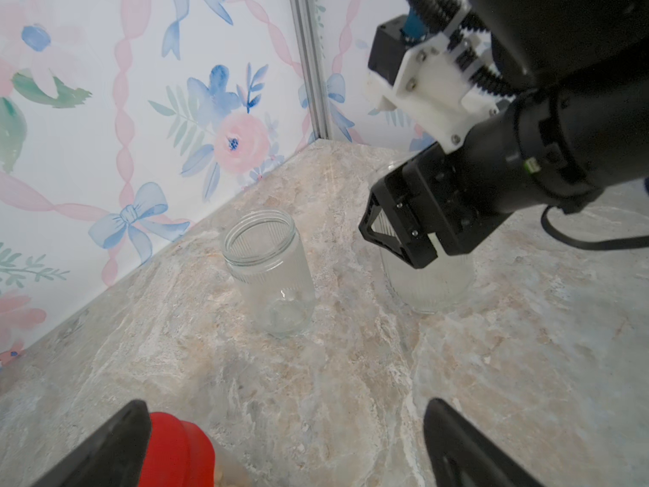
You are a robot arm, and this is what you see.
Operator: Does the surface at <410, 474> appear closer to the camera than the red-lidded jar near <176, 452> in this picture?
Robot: No.
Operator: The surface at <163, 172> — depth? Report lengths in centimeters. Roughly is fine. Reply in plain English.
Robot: The range from the camera to the surface at <163, 172> is 51 cm.
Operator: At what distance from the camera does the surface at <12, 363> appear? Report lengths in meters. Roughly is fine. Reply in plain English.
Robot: In camera coordinates, the surface at <12, 363> has a depth of 0.37 m.
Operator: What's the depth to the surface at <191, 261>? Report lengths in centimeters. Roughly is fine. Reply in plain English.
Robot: Along the camera's viewing axis, the surface at <191, 261> is 47 cm out.
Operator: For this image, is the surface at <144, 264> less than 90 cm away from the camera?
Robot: Yes.
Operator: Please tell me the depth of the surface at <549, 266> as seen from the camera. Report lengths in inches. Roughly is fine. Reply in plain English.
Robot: Measured from the camera, the surface at <549, 266> is 14 in away.
